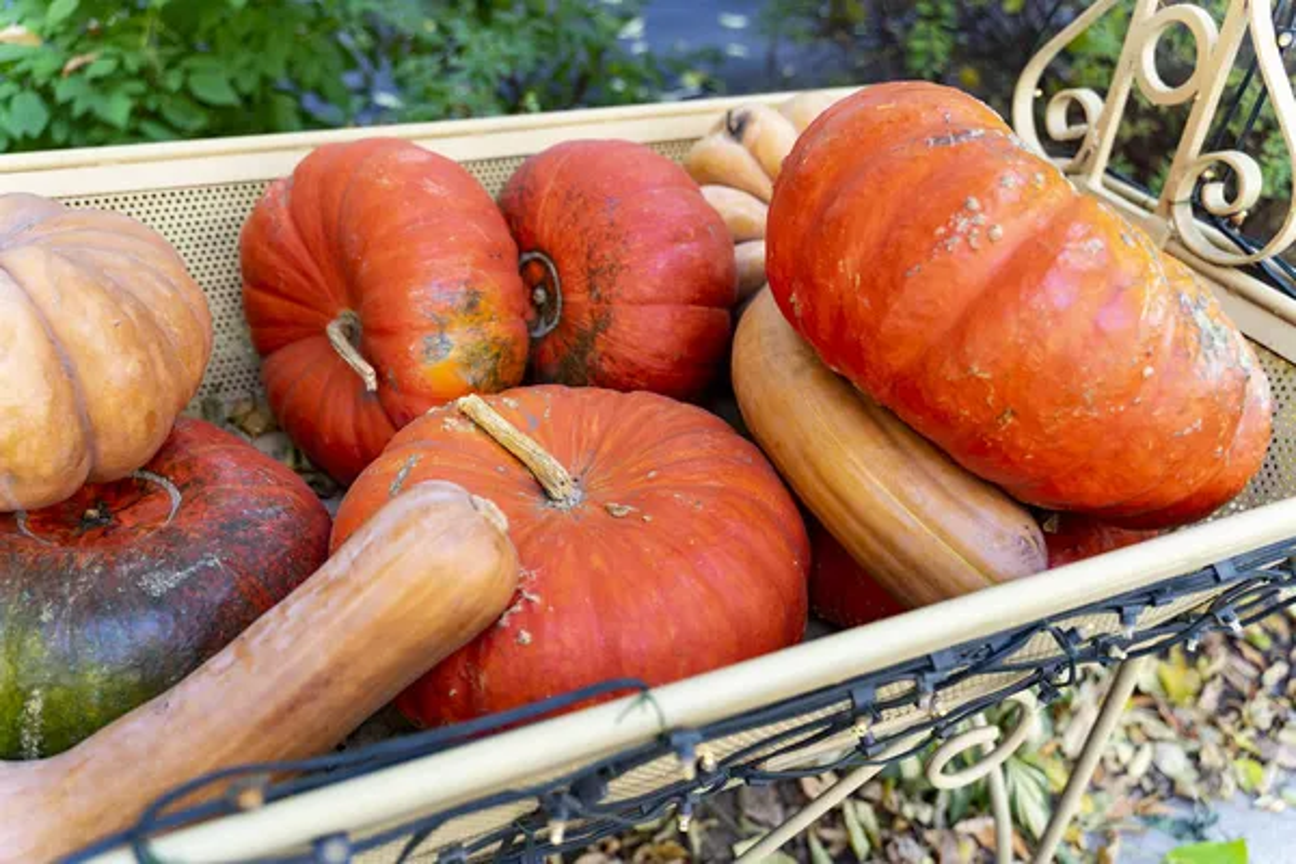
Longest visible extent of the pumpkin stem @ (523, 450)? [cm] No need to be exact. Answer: 10 cm.
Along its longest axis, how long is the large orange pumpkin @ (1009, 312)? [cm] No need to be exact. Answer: 33 cm.
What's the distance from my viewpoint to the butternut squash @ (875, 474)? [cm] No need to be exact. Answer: 102 cm.
